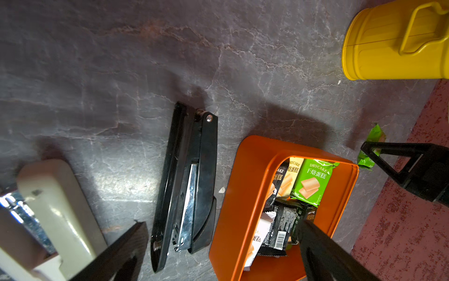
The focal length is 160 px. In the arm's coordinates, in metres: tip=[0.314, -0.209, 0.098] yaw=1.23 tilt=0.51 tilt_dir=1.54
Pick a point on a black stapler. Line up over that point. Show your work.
Black stapler: at (192, 185)
Where the gripper would land: (191, 177)
Error right in the image ≈ 0.000 m
Error up in the image ≈ -0.008 m
Image right, in the arm's axes = (cos(yaw), sin(yaw)) = (cos(1.23), sin(1.23)) = (0.334, 0.942)
Image up, in the arm's axes = (-sin(yaw), cos(yaw)) = (-0.942, 0.334)
Move = error right × image right + error up × image up = 0.000 × (0.334, 0.942) + (-0.008) × (-0.942, 0.334) = (0.008, -0.003) m
Target = tip + move = (0.314, -0.209) + (0.008, -0.003) = (0.322, -0.212) m
Length of the move = √(0.008² + (-0.003)²) = 0.009 m
Already lined up (within 0.02 m)? 0.009 < 0.02, so yes
